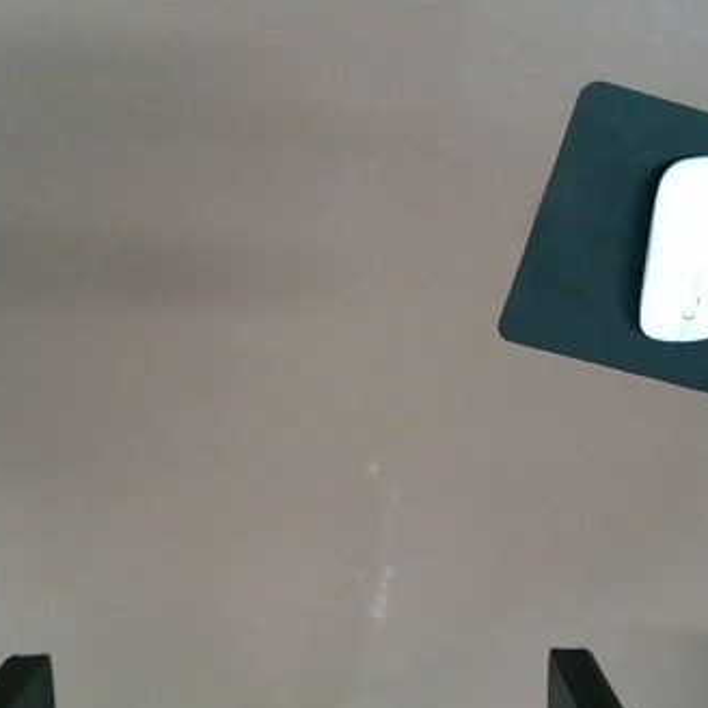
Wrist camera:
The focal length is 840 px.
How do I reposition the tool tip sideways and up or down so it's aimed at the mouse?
Right by 203 millimetres, up by 92 millimetres
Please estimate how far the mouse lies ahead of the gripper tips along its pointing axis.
~316 millimetres
